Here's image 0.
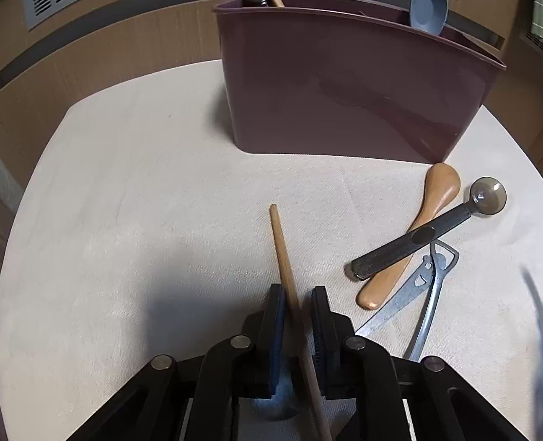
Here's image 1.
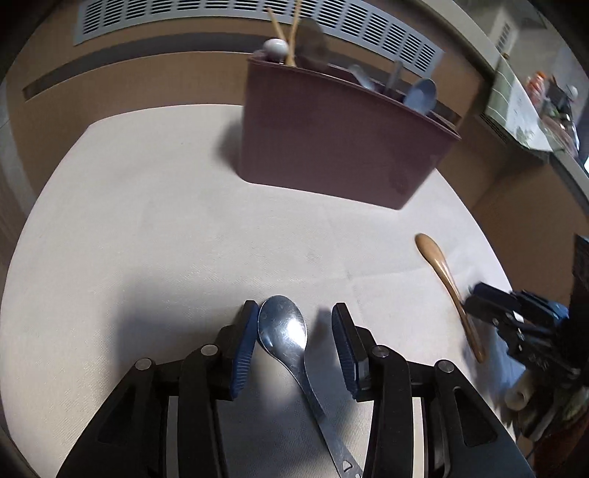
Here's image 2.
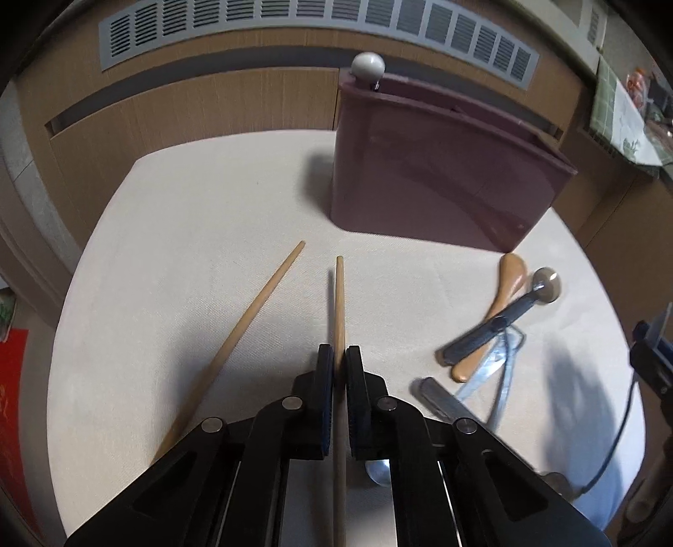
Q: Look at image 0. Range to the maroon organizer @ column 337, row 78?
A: about 12.6 cm
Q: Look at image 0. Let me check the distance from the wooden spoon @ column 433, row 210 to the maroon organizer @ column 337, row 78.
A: about 10.5 cm
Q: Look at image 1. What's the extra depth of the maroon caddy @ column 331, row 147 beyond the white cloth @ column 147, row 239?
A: about 2.9 cm
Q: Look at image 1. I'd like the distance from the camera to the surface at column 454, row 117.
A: about 35.5 cm
